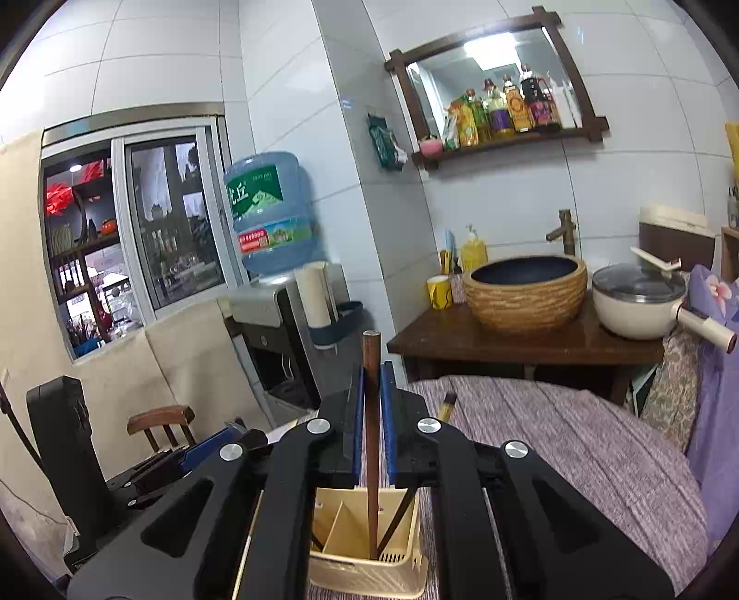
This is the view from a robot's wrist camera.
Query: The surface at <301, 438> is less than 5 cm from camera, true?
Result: no
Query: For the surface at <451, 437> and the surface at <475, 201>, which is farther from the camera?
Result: surface at <475, 201>
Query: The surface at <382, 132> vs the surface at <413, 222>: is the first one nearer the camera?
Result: yes
